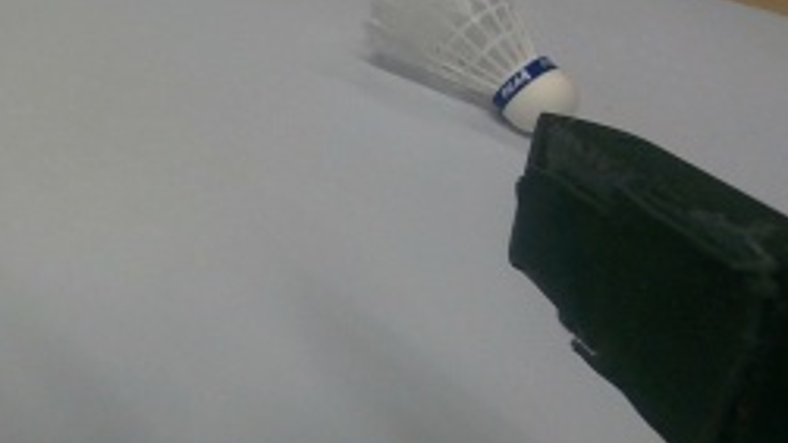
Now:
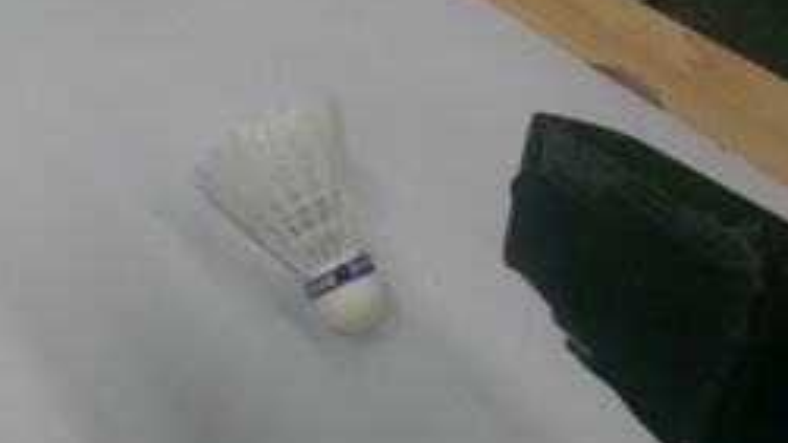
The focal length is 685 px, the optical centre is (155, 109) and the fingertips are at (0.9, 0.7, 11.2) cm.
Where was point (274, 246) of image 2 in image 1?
[453, 74]
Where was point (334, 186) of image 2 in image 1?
[497, 4]
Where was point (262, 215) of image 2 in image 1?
[434, 47]
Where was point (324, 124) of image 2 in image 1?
out of view
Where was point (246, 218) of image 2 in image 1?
[419, 56]
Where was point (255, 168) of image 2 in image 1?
[420, 4]
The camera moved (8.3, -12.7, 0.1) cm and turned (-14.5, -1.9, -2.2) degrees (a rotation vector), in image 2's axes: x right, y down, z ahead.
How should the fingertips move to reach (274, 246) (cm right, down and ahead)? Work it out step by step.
Same point in image 1: (453, 74)
Lens distortion: small
Corrected for the turn = (453, 74) rotated by (14.5, 1.9, 2.2) degrees = (499, -95)
Shift in y = -95 - 246 = -341 px
Pixels from centre = -95 - 109 = -204 px
Depth = (focal length · move down - pixels from centre · move ahead) / shift = (685 · (-12.7) - (-204) · 0.1) / (-341) = (-8699.5 - (-20.4)) / (-341) = -8679.1 / (-341) = 25.5 cm
Right of the camera = (x - centre x) · depth / focal length = (274 - 155) · 25.5 / 685 = 4.4 cm
Down from the camera = (y - centre y) · depth / focal length = (246 - 109) · 25.5 / 685 = 5.1 cm
Offset = (right, down, depth) - fingertips = (4.4, 5.1, 25.5) - (0.9, 0.7, 11.2) = (3.5, 4.4, 14.3) cm
Would closing now pinch that exact spot? no
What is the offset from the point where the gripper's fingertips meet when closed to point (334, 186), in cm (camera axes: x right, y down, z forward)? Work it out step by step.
Same point in image 1: (497, 4)
Lens distortion: small
Corrected for the turn = (497, 4) rotated by (14.5, 1.9, 2.2) degrees = (560, -173)
Shift in y = -173 - 186 = -359 px
Pixels from centre = -173 - 109 = -282 px
Depth = (focal length · move down - pixels from centre · move ahead) / shift = (685 · (-12.7) - (-282) · 0.1) / (-359) = (-8699.5 - (-28.2)) / (-359) = -8671.3 / (-359) = 24.2 cm
Right of the camera = (x - centre x) · depth / focal length = (334 - 155) · 24.2 / 685 = 6.3 cm
Down from the camera = (y - centre y) · depth / focal length = (186 - 109) · 24.2 / 685 = 2.7 cm
Offset = (right, down, depth) - fingertips = (6.3, 2.7, 24.2) - (0.9, 0.7, 11.2) = (5.4, 2.0, 13.0) cm
Would closing now pinch that exact spot? no
